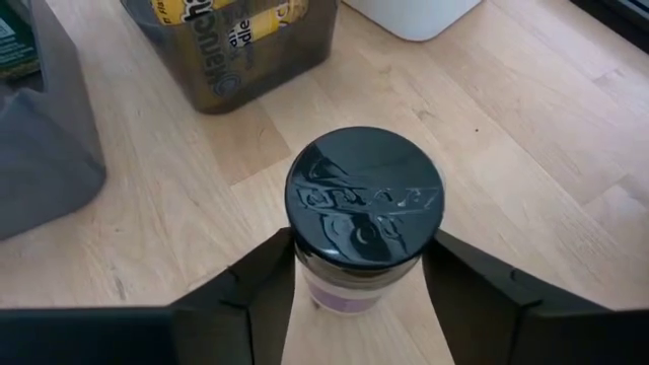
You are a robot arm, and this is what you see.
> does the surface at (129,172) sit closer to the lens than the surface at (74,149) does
No.
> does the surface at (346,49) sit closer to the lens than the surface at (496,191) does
No.
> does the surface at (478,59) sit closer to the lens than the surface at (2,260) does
No.
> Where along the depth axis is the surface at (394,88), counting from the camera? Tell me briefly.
Measured from the camera, the surface at (394,88) is 25.3 cm away.
